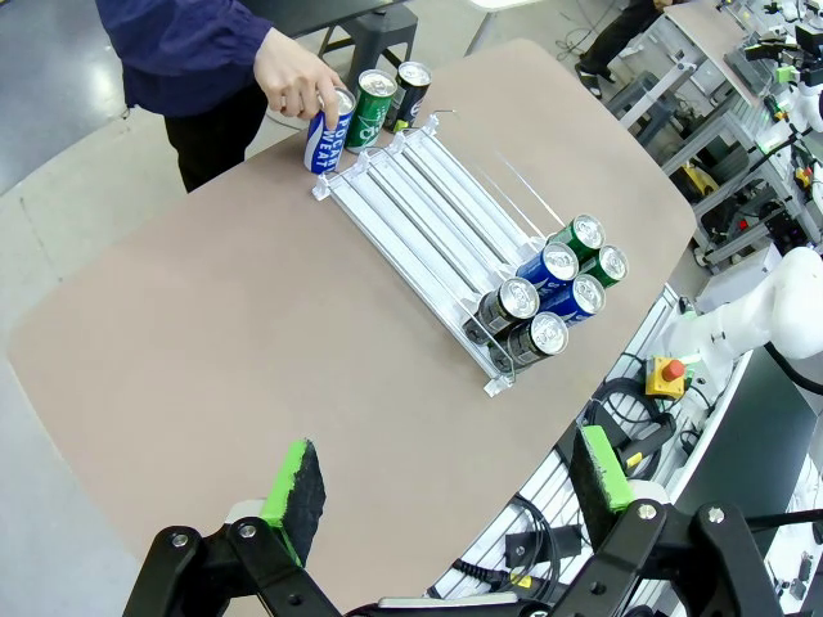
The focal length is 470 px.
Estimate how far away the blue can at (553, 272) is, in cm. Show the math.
Actual size ≈ 5.2 cm
Edges: (537, 254), (565, 286)
Size in pixels = √((565 − 537)² + (286 − 254)²) = 43 px
Distance from the camera = focal length × actual size / size in pixels = 470 × 5.2 / 43 = 56.8 cm
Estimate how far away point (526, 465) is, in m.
0.603
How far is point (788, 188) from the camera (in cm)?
141.9
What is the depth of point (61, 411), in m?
0.443
